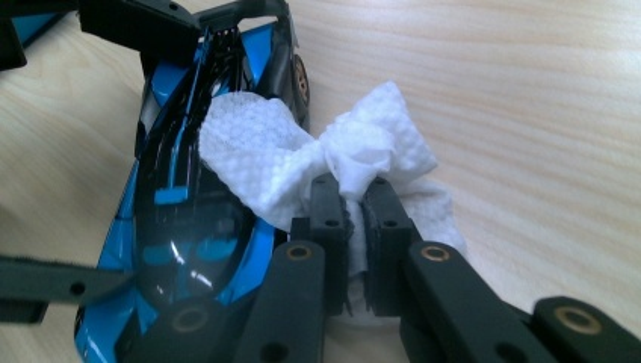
**Which one is closer to the lens, the surface at [221, 52] or the car at [188, 227], in this image?
[A] the surface at [221, 52]
[B] the car at [188, 227]**
B

**Which is closest to the camera between the surface at [112, 94] and the surface at [522, 229]?
[A] the surface at [522, 229]
[B] the surface at [112, 94]**
A

**Please tell me the depth of the surface at [83, 106] as seen from the camera.
[A] 0.105 meters
[B] 0.550 meters
[C] 0.182 meters
[D] 0.317 meters**
C

**In this picture, how far from the camera is the crumpled white wipe at [303, 162]?
[A] 0.029 meters
[B] 0.017 meters
[C] 0.085 meters
[D] 0.050 meters**
C

**Is the surface at [204, 56] or is the surface at [558, 226] the farther one from the camera?
[A] the surface at [558, 226]
[B] the surface at [204, 56]**
B

**What distance separates the crumpled white wipe at [303, 162] from the car at [188, 227]?
[A] 0.039 meters
[B] 0.017 meters
[C] 0.026 meters
[D] 0.012 meters**
A

**What's the range from the camera to the surface at [517, 153]?
[A] 0.113 meters
[B] 0.063 meters**
A

